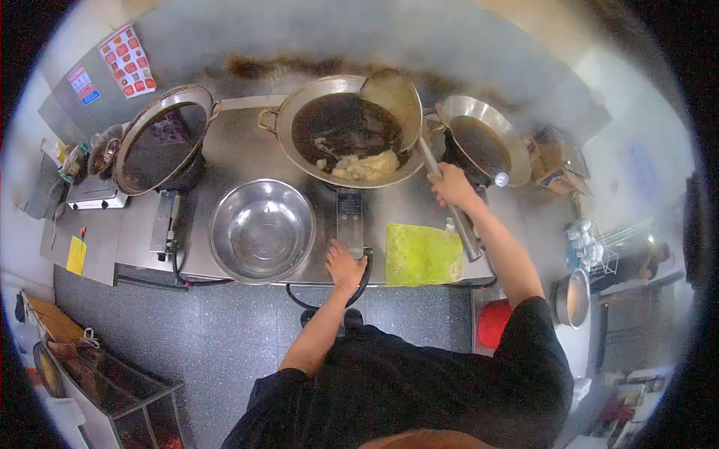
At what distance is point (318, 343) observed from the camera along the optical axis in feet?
1.444

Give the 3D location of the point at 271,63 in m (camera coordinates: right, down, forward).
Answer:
(-0.333, -0.713, 0.766)

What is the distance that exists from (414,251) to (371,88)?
2.016 feet

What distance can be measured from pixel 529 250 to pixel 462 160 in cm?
67.8

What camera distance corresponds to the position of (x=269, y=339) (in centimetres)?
134.8

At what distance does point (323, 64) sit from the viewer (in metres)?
0.727

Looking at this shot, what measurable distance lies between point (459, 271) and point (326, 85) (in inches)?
33.11

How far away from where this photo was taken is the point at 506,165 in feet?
2.530

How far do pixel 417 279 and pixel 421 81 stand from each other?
80.3cm

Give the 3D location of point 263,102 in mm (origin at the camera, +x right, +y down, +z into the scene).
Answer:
(-363, -541, 841)

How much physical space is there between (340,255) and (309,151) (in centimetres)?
31.9

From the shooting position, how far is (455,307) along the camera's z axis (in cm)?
158.5

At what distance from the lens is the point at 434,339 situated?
4.826 ft

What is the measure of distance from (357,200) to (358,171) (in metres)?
0.147

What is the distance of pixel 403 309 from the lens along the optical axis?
1536mm

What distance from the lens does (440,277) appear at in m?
0.775

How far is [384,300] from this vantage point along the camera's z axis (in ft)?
5.097

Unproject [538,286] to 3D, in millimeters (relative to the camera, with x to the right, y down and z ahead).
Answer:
(372, 113, 326)
